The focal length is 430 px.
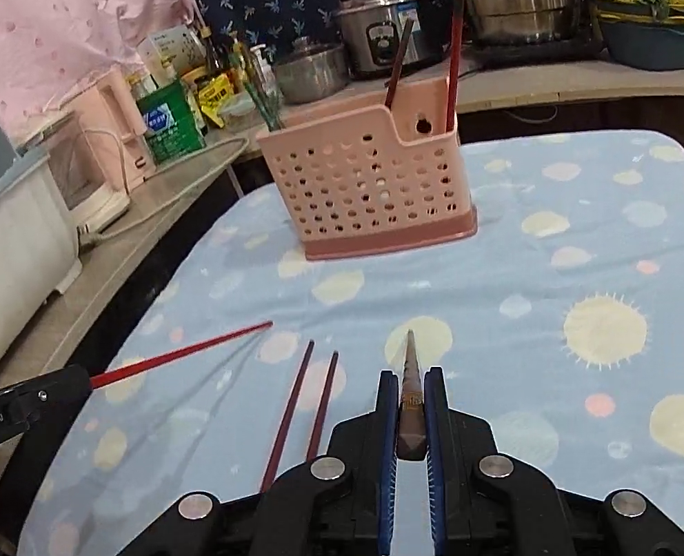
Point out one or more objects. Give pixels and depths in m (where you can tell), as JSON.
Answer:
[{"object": "pink perforated utensil holder", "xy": [370, 173], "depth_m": 0.378}, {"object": "dark brown chopstick", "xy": [410, 354]}, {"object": "rice cooker", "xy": [383, 21], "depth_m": 0.841}]

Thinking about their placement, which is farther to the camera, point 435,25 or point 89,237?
point 435,25

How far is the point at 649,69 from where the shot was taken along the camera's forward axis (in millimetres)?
578

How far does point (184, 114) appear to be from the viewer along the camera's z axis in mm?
850

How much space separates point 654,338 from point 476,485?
0.813ft

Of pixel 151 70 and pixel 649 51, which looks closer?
pixel 649 51

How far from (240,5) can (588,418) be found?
1.42 meters

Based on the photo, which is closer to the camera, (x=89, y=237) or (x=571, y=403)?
(x=571, y=403)

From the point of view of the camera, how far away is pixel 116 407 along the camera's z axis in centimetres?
38.6

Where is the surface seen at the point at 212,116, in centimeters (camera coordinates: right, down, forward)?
(-36.4, -43.0, 106.5)

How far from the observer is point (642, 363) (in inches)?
8.72

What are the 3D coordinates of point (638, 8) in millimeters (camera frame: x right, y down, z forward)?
(495, -485, 502)

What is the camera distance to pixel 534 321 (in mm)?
287

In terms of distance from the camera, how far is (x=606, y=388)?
0.22 m

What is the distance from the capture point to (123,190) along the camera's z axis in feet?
2.50

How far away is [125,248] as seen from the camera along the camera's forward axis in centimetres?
53.8

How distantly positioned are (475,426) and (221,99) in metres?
1.16

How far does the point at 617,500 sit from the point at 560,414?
19.6cm
